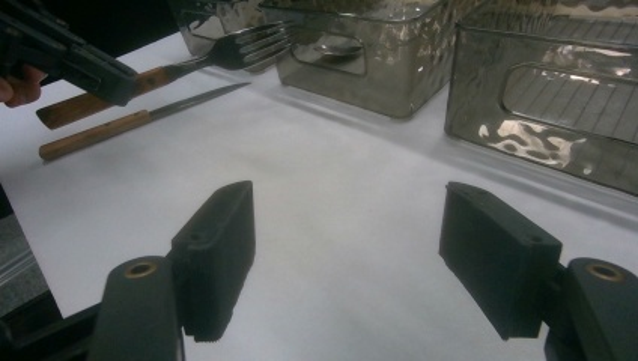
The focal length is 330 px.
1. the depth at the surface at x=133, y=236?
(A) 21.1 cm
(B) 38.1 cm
(A)
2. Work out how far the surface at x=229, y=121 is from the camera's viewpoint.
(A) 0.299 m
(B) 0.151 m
(A)
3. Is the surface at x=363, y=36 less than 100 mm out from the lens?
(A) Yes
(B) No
(B)
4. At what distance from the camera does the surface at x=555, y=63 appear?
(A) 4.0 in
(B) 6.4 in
(B)
